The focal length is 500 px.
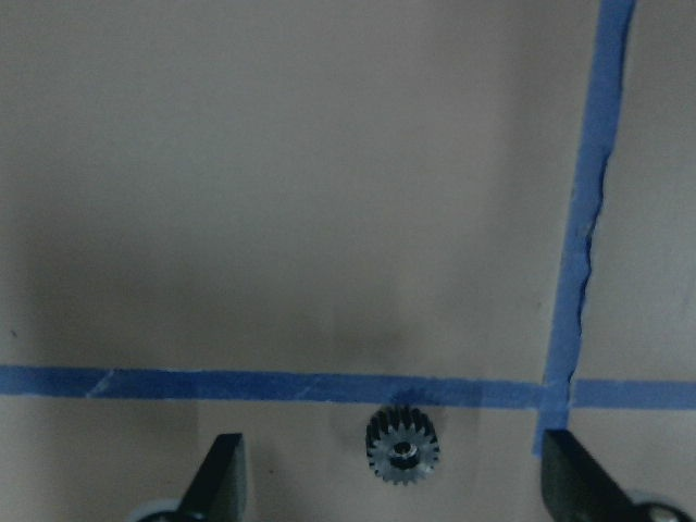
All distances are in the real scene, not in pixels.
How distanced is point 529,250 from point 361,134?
0.194ft

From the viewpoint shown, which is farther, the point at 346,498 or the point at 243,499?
the point at 346,498

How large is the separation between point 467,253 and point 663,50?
7.5 cm

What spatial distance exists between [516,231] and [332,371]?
0.07 meters

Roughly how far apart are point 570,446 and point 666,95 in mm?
99

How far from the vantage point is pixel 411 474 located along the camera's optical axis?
151 millimetres

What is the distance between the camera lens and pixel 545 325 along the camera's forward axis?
153mm

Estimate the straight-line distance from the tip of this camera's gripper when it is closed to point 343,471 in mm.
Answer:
18

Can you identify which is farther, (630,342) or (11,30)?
(630,342)

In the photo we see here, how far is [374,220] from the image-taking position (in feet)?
0.47

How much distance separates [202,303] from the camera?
14.8 cm

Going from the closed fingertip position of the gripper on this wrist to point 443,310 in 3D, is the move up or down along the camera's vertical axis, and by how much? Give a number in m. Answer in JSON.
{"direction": "up", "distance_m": 0.043}

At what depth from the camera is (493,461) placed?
164 mm

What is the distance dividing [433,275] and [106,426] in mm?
111

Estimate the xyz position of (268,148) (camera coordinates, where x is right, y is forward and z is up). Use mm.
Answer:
(-23, 138, 31)

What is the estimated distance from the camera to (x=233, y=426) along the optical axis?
158 millimetres

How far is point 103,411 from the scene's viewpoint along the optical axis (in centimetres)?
15.6

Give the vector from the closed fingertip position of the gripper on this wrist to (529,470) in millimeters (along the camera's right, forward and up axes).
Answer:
(46, 5, -11)

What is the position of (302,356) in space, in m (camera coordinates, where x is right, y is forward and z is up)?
(-0.015, 0.153, -0.028)

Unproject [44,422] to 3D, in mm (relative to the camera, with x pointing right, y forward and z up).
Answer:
(-95, 156, -50)

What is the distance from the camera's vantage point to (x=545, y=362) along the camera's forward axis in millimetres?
156

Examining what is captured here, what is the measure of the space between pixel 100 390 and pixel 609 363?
0.516ft

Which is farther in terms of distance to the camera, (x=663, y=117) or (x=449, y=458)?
(x=449, y=458)

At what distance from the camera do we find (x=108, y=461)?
160 millimetres

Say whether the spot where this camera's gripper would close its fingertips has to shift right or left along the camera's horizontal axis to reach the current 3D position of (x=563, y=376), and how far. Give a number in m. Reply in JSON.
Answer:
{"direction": "right", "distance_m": 0.054}
